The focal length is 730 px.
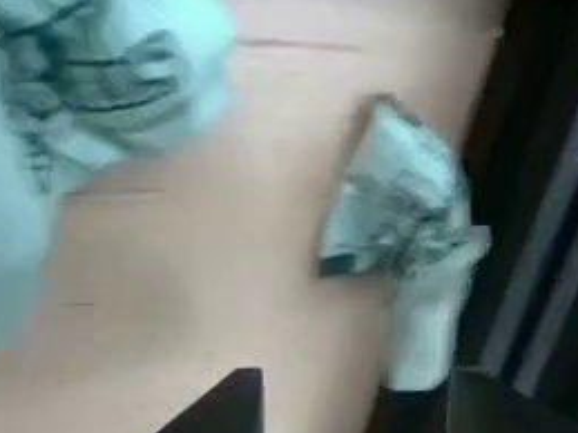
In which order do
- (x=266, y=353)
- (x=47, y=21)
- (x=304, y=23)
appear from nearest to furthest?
(x=47, y=21)
(x=304, y=23)
(x=266, y=353)

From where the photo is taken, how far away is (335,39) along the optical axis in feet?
0.350

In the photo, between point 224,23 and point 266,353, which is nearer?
point 224,23

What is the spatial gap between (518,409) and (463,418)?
14mm

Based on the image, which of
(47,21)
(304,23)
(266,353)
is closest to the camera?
(47,21)

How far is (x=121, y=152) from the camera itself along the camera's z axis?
0.297 feet

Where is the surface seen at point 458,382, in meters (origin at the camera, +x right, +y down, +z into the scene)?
(0.025, 0.025, 0.106)

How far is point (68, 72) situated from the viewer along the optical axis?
0.082 m

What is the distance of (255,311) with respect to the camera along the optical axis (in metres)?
0.120

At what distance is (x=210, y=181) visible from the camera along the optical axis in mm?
105

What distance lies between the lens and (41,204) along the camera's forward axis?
79mm

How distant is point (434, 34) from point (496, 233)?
34 millimetres

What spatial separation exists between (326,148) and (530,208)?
1.37 inches

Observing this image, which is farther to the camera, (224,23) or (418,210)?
(418,210)

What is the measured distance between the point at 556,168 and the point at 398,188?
25 millimetres

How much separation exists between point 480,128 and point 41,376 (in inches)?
3.18

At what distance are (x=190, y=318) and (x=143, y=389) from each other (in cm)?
1.4

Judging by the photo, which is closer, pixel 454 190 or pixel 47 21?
pixel 47 21

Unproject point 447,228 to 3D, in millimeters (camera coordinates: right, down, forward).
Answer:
(25, 2, 117)

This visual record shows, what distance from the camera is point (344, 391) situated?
14.2 cm

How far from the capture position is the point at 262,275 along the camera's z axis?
0.118 m

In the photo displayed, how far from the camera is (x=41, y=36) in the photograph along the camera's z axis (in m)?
0.079

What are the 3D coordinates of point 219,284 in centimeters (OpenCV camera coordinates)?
(-1.1, 1.1, 11.4)
